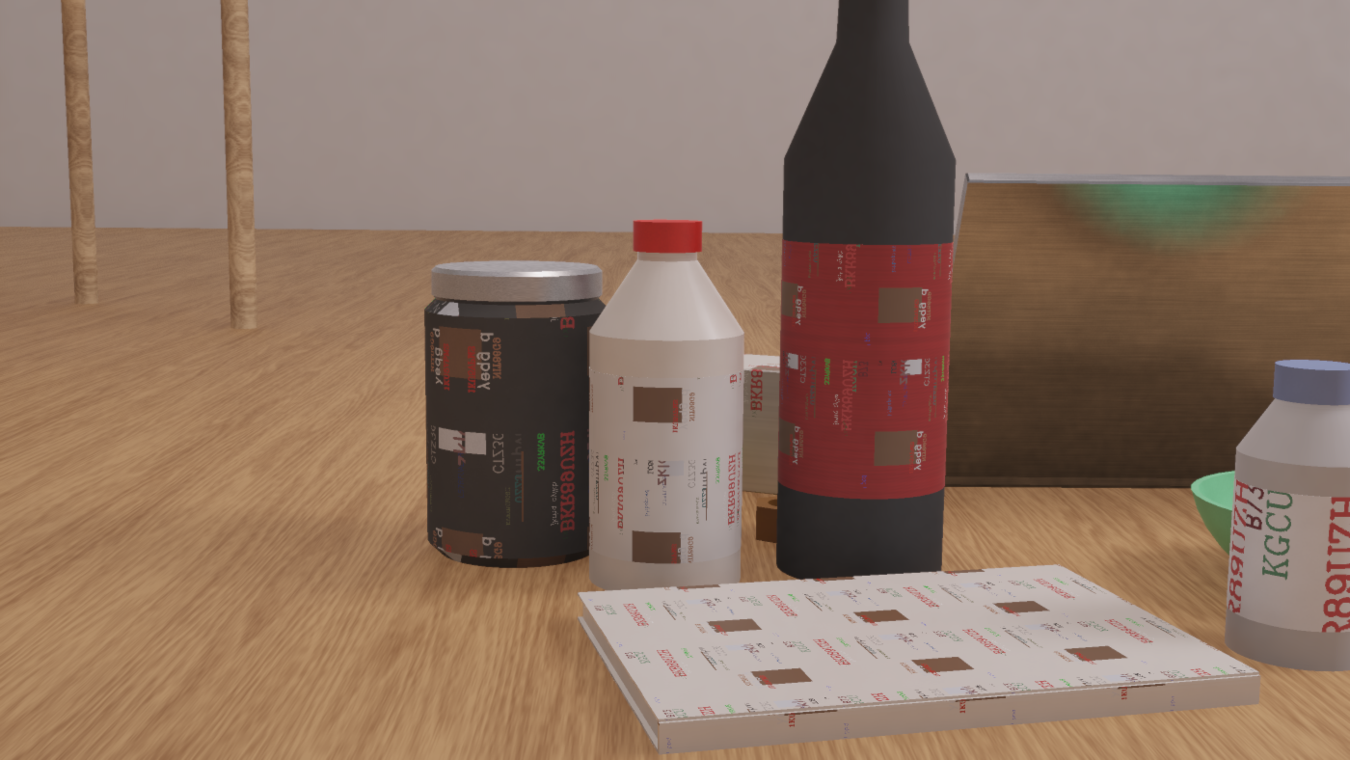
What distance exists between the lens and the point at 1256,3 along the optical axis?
3.94 metres

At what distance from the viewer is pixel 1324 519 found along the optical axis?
0.56 meters

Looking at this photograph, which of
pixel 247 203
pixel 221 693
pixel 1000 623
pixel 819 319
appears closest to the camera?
pixel 221 693

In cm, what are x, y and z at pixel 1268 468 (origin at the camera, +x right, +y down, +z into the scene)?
(22.0, 3.3, 56.6)

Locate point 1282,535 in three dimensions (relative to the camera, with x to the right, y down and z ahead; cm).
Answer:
(22.4, 5.7, 56.4)

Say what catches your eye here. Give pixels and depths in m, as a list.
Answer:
- book (895,657): 0.541 m
- bottle (665,421): 0.641 m

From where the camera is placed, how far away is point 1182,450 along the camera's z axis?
864mm

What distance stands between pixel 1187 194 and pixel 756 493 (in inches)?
11.03

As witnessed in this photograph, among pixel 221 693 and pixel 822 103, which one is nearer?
pixel 221 693

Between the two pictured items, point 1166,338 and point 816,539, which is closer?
point 816,539

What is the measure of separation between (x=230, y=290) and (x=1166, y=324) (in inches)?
44.56

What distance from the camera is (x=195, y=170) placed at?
12.975ft

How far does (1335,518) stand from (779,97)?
11.426ft

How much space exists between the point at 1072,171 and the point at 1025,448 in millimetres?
3289

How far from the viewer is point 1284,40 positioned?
155.51 inches

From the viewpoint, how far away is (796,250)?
26.28 inches

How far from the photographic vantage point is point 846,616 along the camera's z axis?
589mm

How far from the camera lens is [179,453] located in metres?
0.96
